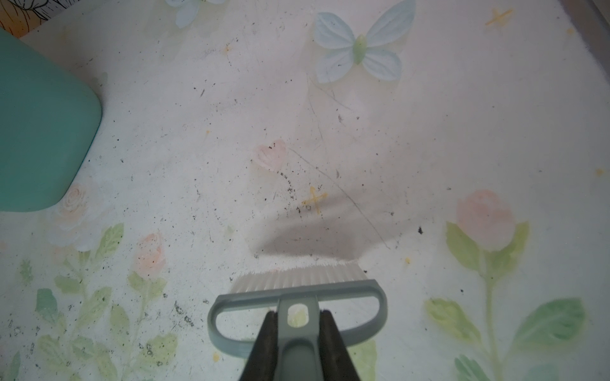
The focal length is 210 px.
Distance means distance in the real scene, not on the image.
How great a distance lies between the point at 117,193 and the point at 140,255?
0.085 m

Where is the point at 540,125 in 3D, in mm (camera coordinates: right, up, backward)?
(199, 59, -175)

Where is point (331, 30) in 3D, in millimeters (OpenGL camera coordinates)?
(36, 175, -234)

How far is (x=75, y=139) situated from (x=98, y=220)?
0.335ft

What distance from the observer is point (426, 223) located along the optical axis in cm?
18.4

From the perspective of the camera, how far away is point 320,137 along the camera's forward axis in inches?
8.58

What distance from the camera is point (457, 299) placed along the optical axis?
0.559ft

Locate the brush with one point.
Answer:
(297,297)

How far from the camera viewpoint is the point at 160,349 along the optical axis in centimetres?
22.3

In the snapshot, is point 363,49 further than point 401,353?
Yes

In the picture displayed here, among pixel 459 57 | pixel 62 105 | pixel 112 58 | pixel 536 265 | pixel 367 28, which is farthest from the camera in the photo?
pixel 112 58

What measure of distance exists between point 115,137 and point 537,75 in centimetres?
46.0

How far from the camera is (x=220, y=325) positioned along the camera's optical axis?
0.696 feet

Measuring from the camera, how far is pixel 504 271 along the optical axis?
166 mm

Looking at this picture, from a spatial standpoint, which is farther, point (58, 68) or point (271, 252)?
point (58, 68)

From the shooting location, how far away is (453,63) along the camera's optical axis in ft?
0.652

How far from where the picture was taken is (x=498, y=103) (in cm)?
18.5

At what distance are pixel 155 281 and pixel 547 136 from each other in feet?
1.278
